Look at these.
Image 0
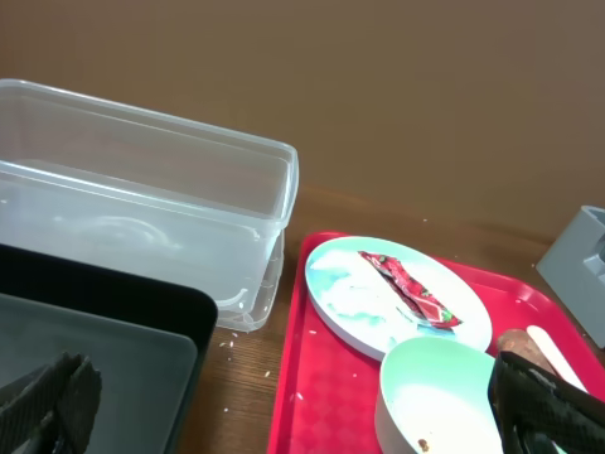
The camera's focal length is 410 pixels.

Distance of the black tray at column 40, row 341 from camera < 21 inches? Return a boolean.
true
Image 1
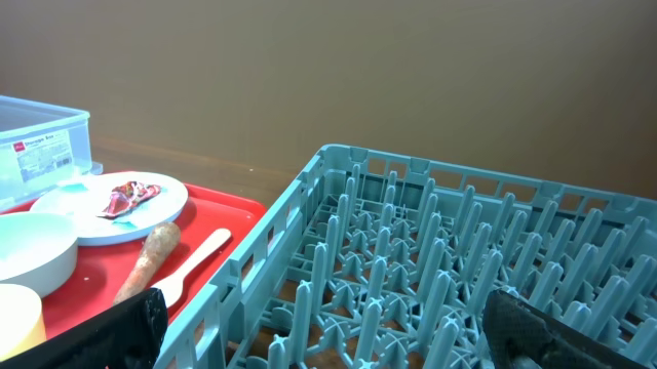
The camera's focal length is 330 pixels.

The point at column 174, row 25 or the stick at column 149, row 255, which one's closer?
the stick at column 149, row 255
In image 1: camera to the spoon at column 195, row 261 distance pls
14.8 inches
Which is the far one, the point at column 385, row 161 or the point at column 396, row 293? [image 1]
the point at column 385, row 161
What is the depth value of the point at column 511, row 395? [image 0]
3.4 inches
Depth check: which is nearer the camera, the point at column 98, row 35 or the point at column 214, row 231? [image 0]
the point at column 214, row 231
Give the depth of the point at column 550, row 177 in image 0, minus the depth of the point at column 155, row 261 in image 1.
10.2 inches
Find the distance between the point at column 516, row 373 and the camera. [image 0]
3.3 inches
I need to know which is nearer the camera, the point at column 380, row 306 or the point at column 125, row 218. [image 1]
the point at column 380, row 306
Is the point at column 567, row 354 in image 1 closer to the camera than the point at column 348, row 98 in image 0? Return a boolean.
true
